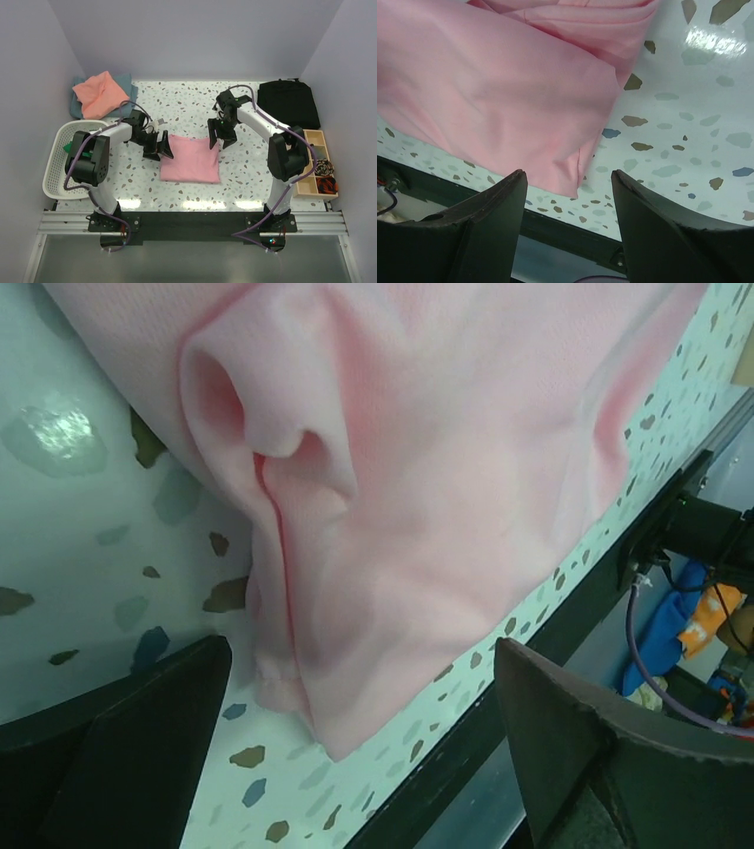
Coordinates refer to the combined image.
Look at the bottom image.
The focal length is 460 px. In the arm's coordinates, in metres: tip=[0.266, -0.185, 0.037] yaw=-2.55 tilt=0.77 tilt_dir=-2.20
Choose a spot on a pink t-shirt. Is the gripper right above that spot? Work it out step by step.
Pink t-shirt: pixel (447, 458)
Spot straight below the gripper: (340, 630)
Offset right in the picture: about 0.050 m
Offset up in the picture: about 0.047 m
Picture right, in the arm's axes = (cos(yaw), sin(yaw)) = (cos(-2.55), sin(-2.55)) = (-0.830, -0.558)
Picture up, in the arm's axes = (-sin(yaw), cos(yaw)) = (0.558, -0.830)
Move = offset right * picture right + offset up * picture up = 0.050 * (-0.830, -0.558) + 0.047 * (0.558, -0.830) = (-0.015, -0.067) m
Target = tip + move = (0.266, -0.185) + (-0.015, -0.067) = (0.251, -0.252) m
Length of the move = sqrt((-0.015)^2 + (-0.067)^2) = 0.069 m
Lined up (within 0.02 m)? 0.069 >= 0.02, so no
